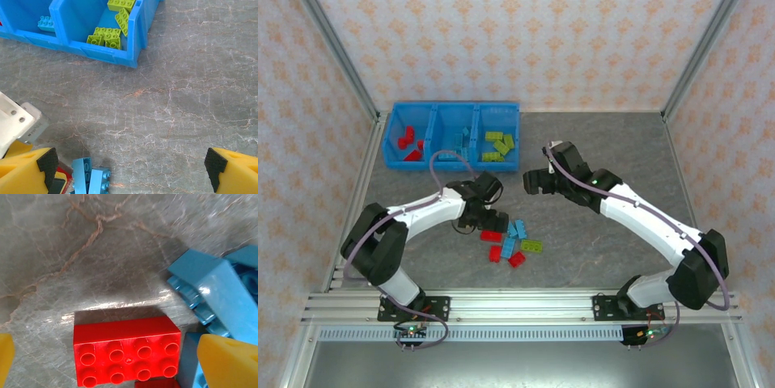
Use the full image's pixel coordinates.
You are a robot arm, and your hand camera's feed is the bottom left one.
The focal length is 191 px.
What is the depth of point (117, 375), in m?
0.115
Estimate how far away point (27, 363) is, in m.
0.128
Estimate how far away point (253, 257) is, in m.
0.107
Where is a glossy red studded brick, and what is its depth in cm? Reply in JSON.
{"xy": [127, 350], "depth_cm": 11.1}
